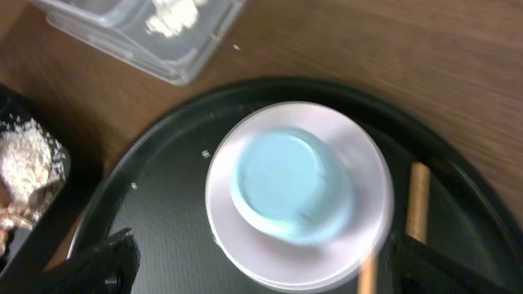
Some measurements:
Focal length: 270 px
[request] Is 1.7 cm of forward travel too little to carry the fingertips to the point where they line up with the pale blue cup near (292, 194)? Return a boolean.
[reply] true
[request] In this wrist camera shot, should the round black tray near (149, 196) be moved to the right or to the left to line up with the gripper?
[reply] right
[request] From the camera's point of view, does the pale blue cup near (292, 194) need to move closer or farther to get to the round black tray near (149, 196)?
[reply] farther
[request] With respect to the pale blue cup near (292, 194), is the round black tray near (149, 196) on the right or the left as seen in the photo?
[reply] left
